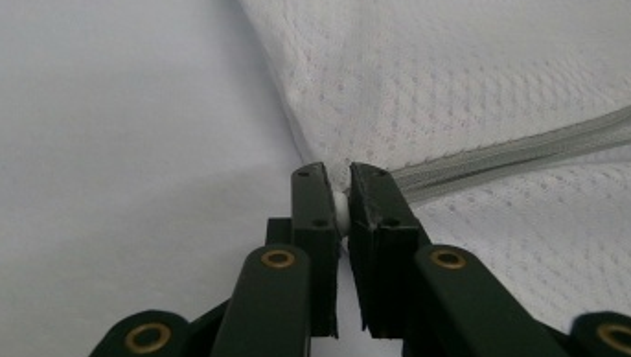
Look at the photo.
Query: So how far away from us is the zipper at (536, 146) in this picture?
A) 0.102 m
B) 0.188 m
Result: B
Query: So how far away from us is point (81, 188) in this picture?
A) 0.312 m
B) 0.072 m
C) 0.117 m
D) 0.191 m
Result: C
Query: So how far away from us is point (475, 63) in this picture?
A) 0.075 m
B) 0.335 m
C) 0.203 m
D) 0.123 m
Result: C
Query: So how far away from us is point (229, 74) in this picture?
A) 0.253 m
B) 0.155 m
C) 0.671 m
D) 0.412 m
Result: B
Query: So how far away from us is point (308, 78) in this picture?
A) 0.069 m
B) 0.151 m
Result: B
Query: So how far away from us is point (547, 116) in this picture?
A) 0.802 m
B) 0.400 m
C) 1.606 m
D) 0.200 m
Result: D
